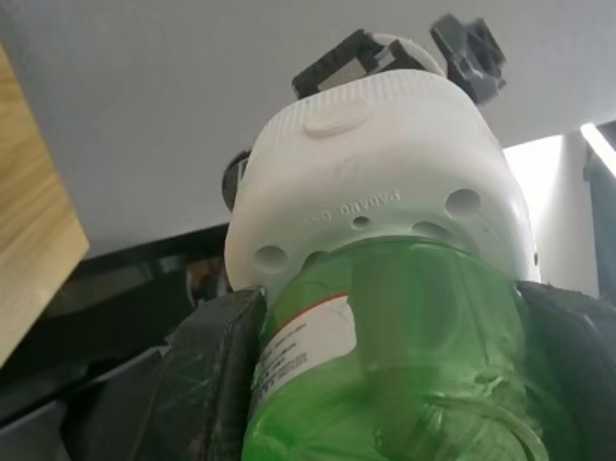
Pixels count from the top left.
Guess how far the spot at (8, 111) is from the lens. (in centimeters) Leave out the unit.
50

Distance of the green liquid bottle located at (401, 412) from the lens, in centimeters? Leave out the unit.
7

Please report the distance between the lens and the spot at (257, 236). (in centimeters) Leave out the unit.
10

